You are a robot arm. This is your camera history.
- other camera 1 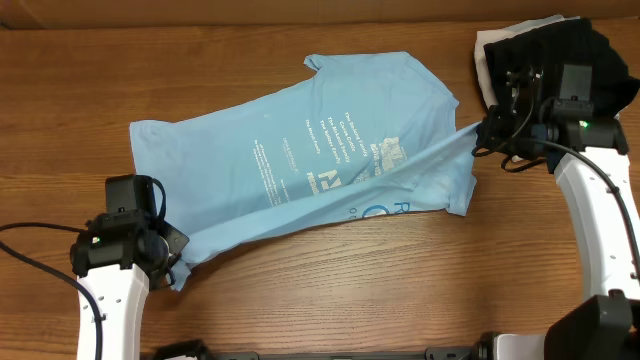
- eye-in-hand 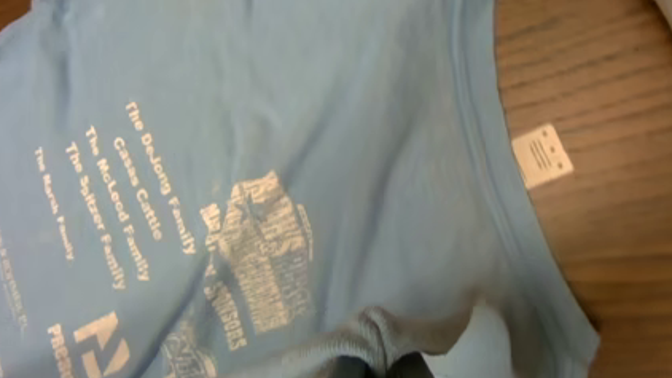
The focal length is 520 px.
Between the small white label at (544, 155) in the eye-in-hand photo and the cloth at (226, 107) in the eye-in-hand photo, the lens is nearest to the small white label.
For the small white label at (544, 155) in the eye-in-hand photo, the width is 0.022 m.
